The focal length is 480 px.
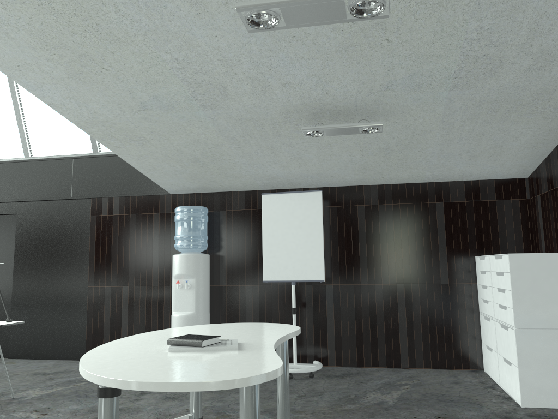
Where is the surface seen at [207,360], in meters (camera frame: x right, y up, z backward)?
(-0.28, -0.59, -1.88)

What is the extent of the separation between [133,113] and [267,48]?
1396 millimetres

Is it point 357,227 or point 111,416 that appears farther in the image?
point 357,227

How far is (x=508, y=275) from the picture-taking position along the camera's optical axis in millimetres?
3848

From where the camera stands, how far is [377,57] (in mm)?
3032

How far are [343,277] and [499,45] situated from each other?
3077 millimetres

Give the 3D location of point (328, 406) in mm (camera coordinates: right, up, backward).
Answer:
(396, -1563, -3835)

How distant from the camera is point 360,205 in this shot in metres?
5.42

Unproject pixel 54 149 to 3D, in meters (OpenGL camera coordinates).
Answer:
(-2.93, 0.78, -6.30)

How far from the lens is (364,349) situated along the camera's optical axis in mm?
5250

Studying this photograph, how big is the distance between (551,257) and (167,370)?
3249 millimetres

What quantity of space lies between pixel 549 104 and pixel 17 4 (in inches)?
140

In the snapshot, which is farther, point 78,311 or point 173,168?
point 78,311

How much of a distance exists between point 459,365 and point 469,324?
0.44 m

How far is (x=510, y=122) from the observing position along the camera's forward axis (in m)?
3.87

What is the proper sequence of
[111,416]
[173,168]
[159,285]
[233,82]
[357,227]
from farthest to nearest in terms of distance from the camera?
[159,285] → [357,227] → [173,168] → [233,82] → [111,416]

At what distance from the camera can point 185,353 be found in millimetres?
2053

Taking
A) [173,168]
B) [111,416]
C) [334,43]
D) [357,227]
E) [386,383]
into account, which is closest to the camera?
[111,416]

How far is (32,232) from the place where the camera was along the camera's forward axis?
20.3 feet

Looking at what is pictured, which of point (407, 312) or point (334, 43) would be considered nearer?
point (334, 43)

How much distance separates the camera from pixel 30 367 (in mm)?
5492

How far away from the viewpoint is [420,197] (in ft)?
17.4

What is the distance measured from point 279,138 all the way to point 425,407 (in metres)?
2.49
